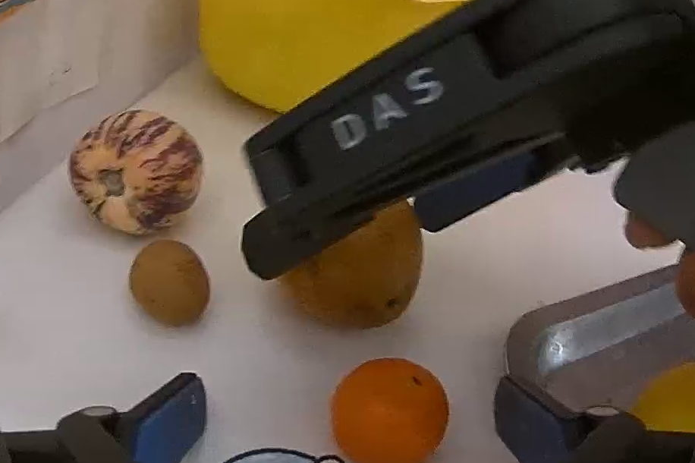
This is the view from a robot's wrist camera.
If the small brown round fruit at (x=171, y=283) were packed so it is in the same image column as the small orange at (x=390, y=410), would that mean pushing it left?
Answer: No
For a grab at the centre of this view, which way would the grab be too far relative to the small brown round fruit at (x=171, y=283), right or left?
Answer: Right
